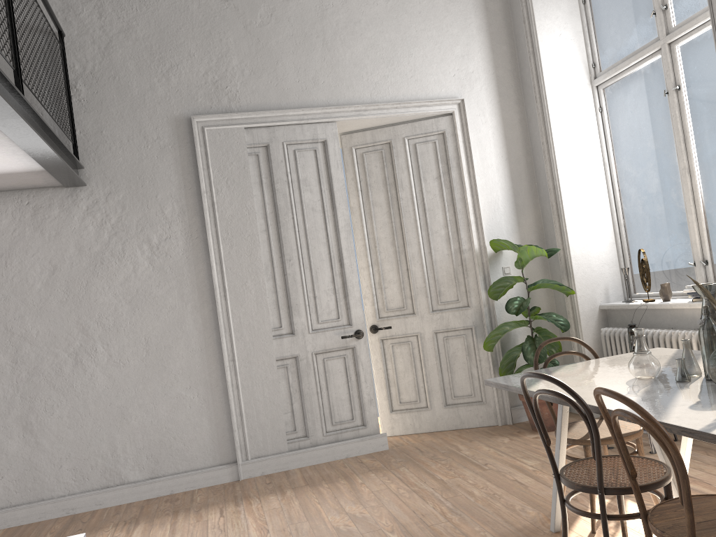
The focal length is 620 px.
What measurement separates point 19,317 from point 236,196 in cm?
186

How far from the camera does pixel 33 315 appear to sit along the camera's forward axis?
15.3 ft

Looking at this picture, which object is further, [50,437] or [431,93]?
[431,93]

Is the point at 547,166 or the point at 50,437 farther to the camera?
the point at 547,166

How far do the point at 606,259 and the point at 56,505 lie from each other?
15.9 ft

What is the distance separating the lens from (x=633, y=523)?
3103mm

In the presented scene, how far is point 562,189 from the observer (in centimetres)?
535

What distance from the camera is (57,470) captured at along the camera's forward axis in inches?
182

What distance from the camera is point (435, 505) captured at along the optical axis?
3.73m

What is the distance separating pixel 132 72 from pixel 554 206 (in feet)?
12.1

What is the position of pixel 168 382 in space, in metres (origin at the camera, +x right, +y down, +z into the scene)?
(-1.48, 0.85, 4.85)

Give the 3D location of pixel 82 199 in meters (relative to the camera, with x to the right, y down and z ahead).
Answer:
(-2.12, -0.57, 4.79)

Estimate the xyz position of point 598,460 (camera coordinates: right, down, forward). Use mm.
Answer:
(920, 713, 2368)

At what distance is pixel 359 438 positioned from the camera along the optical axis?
17.0 ft

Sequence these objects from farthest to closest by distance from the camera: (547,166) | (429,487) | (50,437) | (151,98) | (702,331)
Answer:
(547,166) > (151,98) > (50,437) > (429,487) > (702,331)

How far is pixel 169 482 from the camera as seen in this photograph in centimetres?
478

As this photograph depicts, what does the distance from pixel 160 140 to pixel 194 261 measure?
3.29ft

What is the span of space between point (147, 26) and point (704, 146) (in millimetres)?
4339

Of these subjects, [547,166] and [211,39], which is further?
[547,166]

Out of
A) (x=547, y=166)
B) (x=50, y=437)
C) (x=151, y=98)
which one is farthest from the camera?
(x=547, y=166)

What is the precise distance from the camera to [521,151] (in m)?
5.69

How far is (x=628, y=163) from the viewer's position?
523 cm

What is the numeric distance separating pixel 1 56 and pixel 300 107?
2.30 meters
